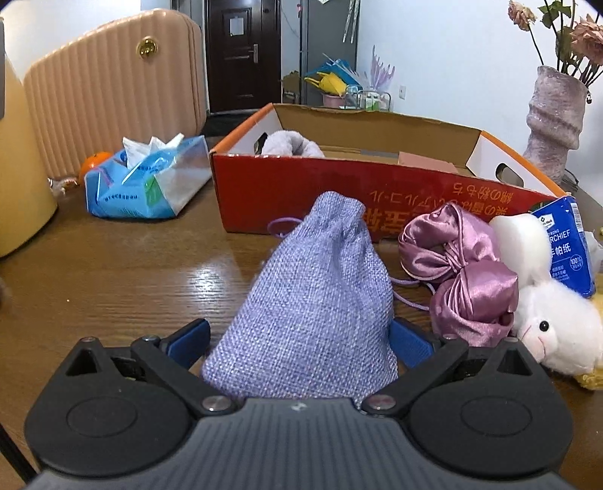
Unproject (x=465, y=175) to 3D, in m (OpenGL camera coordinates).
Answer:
(0.122, 0.056, -0.177)

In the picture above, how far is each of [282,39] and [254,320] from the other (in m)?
4.741

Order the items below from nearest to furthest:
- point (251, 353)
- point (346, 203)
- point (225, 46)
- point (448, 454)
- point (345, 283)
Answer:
point (448, 454)
point (251, 353)
point (345, 283)
point (346, 203)
point (225, 46)

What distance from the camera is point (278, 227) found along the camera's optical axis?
22.7cm

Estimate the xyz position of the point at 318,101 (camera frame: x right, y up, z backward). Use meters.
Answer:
(0.184, 1.519, -2.582)

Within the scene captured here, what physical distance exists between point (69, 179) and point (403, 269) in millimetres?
491

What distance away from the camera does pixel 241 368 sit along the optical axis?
0.335 feet

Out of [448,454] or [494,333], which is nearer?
[448,454]

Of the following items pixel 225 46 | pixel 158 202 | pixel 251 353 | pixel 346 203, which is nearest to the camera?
pixel 251 353

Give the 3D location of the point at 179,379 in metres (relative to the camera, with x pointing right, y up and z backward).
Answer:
(-0.033, -0.036, -0.067)

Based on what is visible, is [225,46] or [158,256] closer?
[158,256]

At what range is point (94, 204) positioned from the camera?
25.1cm

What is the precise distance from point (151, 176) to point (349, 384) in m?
0.245

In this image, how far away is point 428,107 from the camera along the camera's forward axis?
4.109 feet

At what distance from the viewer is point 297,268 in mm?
138

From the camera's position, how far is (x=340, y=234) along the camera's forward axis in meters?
0.163

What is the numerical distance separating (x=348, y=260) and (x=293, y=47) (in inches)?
184.77

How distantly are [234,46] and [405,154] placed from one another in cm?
457.2

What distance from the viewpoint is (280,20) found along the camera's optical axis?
10.697 feet

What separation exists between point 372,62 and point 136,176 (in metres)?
2.407

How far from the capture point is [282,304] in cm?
12.3

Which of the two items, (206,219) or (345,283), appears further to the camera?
(206,219)

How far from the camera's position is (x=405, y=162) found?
289 mm
